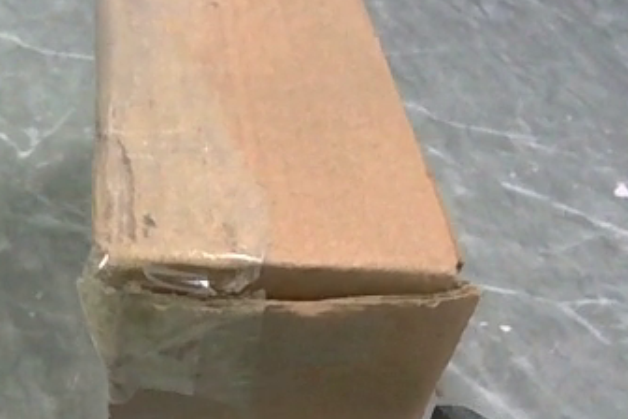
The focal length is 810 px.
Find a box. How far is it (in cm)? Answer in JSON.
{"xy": [279, 300], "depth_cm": 13.1}
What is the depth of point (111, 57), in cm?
15.8
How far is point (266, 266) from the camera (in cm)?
12.7
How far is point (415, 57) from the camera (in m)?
0.501
